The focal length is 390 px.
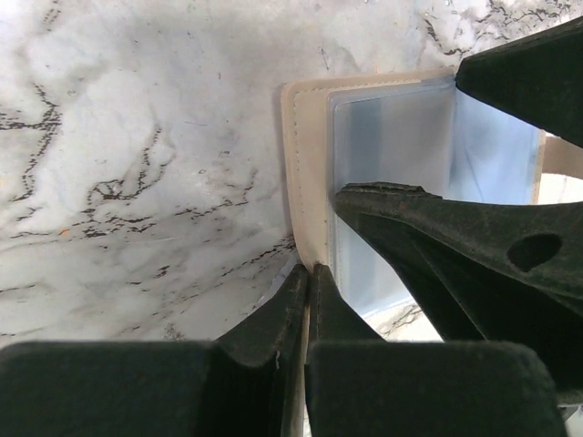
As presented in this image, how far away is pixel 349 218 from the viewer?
0.430 feet

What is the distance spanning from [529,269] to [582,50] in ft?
0.32

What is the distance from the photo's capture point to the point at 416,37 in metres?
0.15

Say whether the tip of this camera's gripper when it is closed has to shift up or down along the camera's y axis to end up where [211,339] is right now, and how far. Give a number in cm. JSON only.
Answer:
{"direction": "down", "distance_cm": 2.2}

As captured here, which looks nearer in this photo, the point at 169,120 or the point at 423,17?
the point at 169,120

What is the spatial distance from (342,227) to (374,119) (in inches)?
1.70

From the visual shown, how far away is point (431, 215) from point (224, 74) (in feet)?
0.23

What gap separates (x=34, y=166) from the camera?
0.335 ft

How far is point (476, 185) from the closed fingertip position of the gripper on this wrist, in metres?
0.10

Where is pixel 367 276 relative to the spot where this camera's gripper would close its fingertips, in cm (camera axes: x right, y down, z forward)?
(2.5, 0.5, 2.0)

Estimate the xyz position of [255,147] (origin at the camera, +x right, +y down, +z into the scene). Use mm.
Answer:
(-11, -23, 129)

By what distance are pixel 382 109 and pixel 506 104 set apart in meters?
0.05

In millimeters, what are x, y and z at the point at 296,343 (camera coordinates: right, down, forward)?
(1, 24, 76)

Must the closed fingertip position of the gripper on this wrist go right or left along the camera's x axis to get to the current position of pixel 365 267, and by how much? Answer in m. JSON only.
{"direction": "right", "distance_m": 0.024}

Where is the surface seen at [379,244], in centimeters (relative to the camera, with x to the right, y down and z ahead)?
(2.9, 0.8, 12.7)

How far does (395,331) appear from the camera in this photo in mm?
196

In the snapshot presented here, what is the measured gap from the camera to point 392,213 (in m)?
0.11

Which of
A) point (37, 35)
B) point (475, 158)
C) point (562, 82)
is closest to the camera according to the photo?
point (37, 35)

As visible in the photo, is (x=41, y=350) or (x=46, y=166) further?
(x=46, y=166)

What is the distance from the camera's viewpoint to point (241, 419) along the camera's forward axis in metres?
0.04

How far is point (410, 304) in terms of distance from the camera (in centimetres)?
19.4

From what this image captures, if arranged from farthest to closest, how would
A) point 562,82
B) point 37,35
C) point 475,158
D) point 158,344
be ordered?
point 475,158 → point 562,82 → point 37,35 → point 158,344

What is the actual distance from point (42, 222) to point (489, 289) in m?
0.11

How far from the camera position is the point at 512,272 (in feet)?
0.22

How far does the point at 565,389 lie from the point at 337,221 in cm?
9.4

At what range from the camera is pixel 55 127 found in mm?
102
